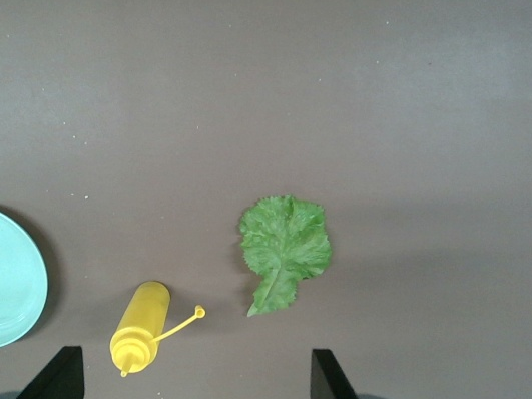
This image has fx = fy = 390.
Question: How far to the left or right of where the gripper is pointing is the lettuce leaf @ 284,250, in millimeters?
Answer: right: 87

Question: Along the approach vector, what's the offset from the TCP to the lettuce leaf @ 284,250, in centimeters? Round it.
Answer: 33

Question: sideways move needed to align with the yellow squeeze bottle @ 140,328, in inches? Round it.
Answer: left: 3

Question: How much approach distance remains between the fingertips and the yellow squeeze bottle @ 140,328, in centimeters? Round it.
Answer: 22

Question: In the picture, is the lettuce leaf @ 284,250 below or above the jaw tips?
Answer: above

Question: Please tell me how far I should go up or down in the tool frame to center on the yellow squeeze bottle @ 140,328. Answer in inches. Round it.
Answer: down: 3

